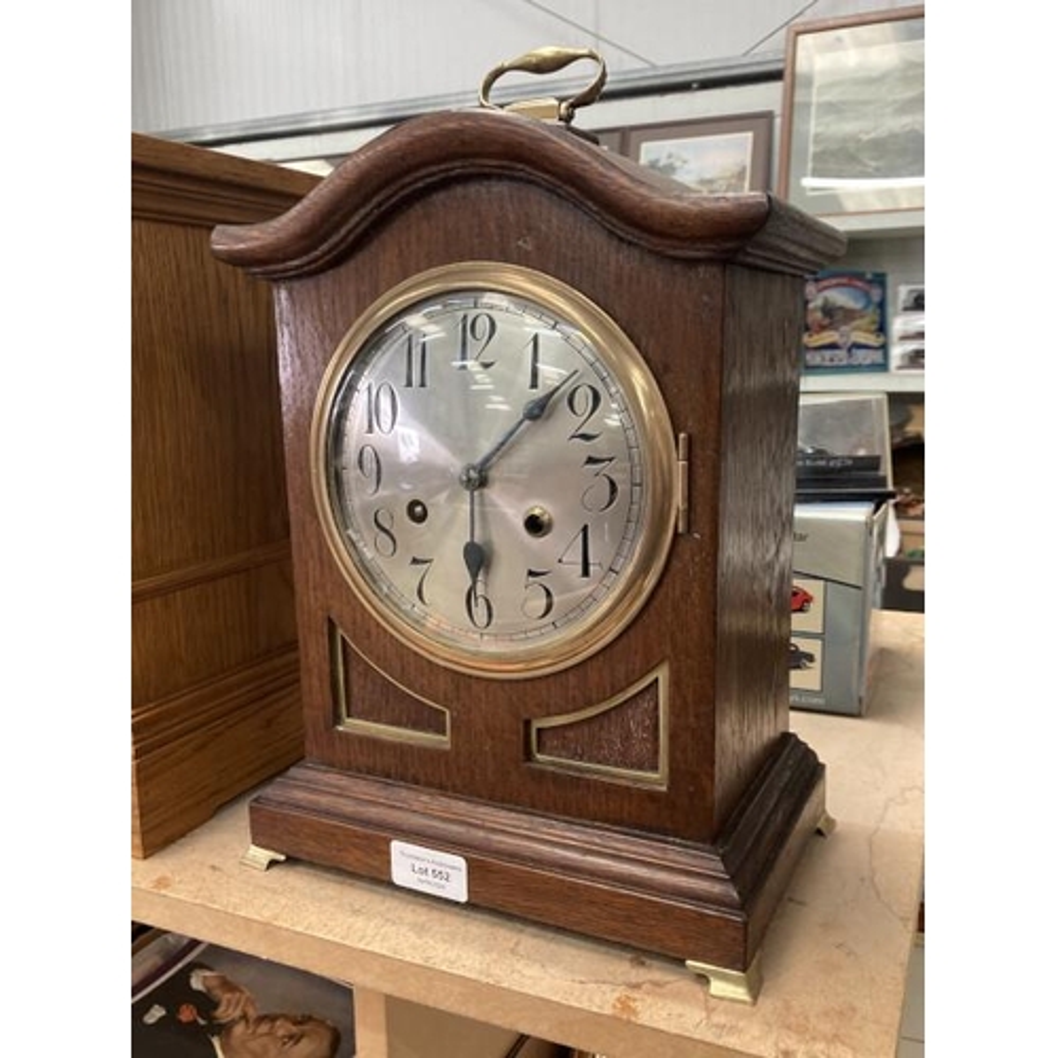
Of the cardboard box at pixel (834, 604) and the oak clock case, which is a longer way from the camera?
The cardboard box, it's more distant.
Let's figure out how wide the brass bezel ring is. In centimeters, please.
Roughly 17.6cm.
The wooden cabinet: how long (centimeters)?
34.6cm end to end.
How far into the scene is the brass bezel ring, counting from the camera (centimeters)?
64.3cm from the camera.
What's the z-distance of the brass clock foot at pixel (728, 980) from the camera (centimeters)?
The depth is 64.6cm.
Estimate the actual length of the oak clock case. In centimeters, please.
I'd say 37.1cm.
